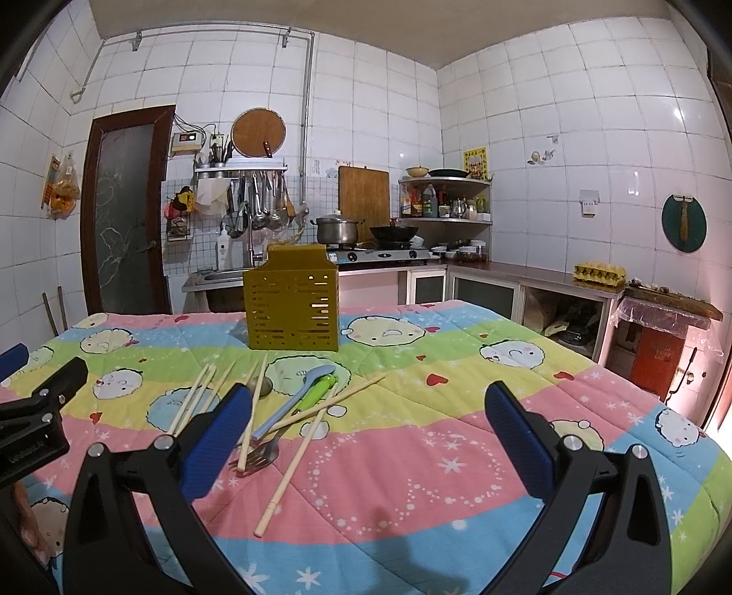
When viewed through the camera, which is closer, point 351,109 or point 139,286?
point 139,286

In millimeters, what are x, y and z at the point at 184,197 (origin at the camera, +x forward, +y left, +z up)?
(1234, 998, 564)

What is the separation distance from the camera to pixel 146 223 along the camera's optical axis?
129.9cm

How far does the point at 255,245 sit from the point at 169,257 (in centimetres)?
56.9

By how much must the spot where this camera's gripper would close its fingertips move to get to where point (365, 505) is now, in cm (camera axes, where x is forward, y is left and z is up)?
(3.0, 0.2, -10.7)

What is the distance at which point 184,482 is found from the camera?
2.08 inches

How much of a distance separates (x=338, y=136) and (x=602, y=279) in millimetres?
1956

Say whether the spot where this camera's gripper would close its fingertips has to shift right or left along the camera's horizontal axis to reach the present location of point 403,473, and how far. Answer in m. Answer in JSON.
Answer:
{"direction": "right", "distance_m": 0.027}

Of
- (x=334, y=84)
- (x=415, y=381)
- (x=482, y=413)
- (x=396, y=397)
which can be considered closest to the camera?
(x=482, y=413)

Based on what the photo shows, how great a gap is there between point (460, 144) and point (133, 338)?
2.615 meters

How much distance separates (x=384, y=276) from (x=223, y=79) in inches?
69.59

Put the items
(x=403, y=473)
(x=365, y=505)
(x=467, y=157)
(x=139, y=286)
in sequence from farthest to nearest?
(x=467, y=157), (x=139, y=286), (x=403, y=473), (x=365, y=505)

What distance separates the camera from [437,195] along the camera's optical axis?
83.06 inches

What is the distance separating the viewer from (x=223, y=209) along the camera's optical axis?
1447 mm

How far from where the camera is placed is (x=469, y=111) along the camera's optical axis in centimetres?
197.2

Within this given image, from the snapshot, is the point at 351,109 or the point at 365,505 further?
the point at 351,109

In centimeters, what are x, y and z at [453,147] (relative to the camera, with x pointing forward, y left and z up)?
(222.2, -79.1, 139.8)

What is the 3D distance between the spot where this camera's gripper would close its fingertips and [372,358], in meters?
0.280

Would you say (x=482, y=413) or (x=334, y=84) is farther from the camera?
(x=334, y=84)

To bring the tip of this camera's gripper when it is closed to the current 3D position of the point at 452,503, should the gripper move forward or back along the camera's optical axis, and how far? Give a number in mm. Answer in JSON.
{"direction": "forward", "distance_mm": 24}

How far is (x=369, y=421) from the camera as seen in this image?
0.260 m

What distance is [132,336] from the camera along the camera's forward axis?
1.438ft

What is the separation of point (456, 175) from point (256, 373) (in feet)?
6.893

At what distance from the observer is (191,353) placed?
1.305ft

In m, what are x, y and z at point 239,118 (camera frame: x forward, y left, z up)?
(1.416, 0.830, 1.186)

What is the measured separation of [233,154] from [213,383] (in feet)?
5.491

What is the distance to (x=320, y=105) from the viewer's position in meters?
1.688
